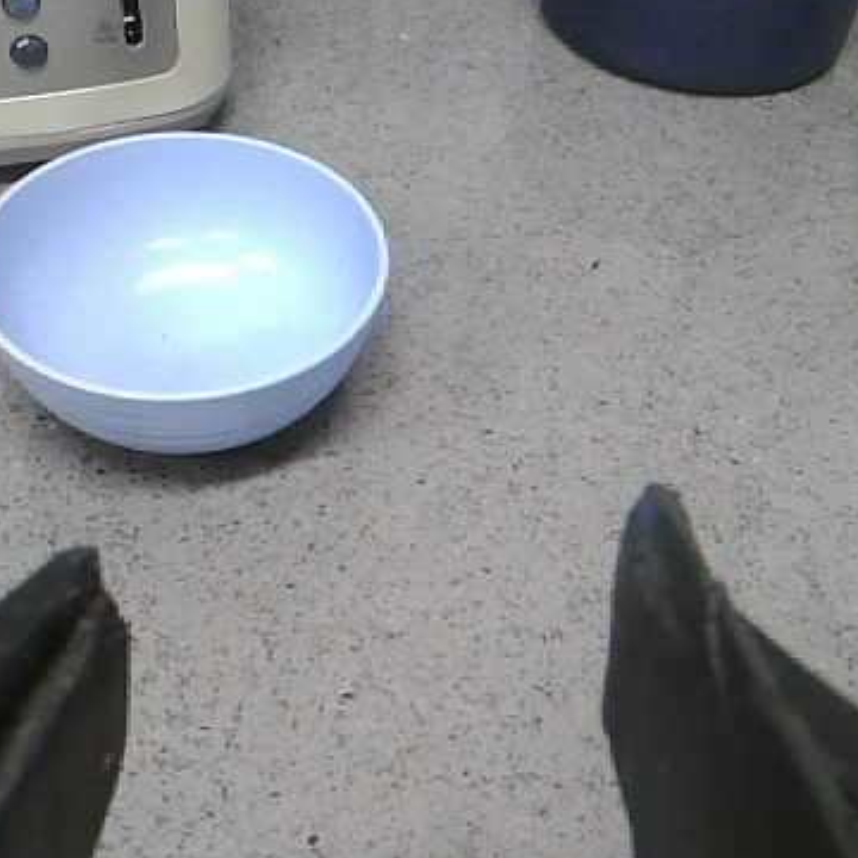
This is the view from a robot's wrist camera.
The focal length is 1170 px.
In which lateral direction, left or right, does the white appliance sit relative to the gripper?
left
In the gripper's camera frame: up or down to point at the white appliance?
up
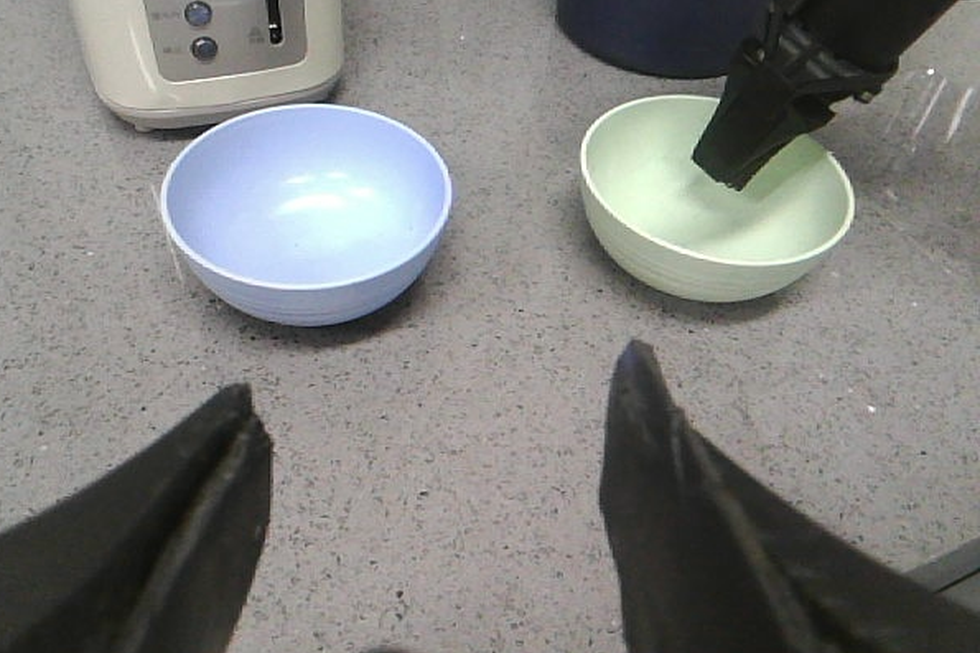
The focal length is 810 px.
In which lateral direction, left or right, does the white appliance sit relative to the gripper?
left
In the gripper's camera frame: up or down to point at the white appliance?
up
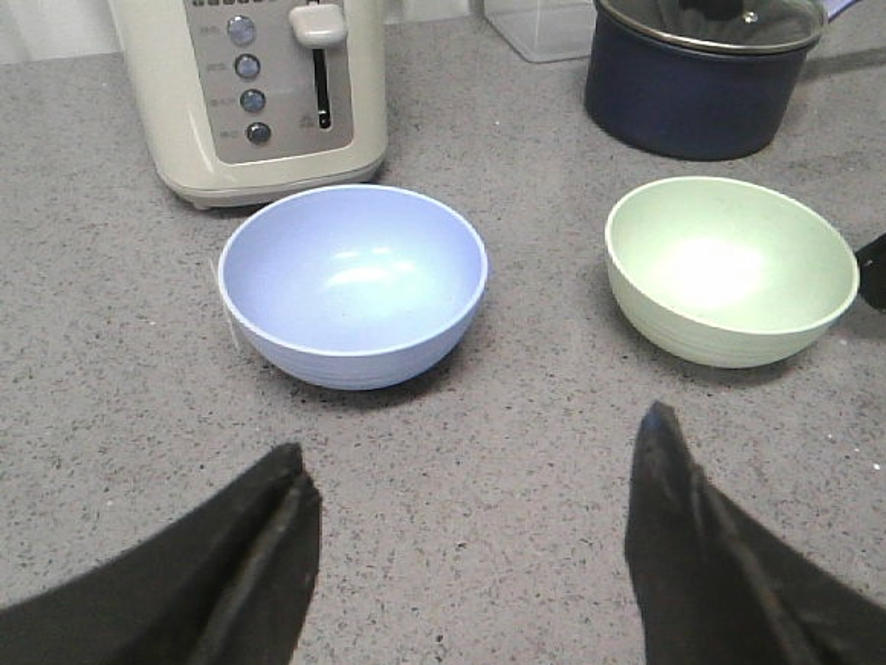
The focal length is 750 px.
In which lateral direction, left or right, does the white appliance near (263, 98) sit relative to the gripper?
left
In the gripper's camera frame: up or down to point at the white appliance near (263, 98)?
up
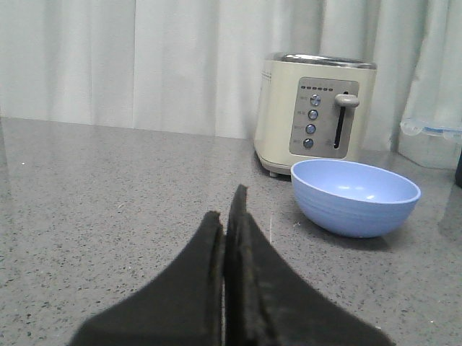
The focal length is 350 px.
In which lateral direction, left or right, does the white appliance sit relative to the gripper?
right
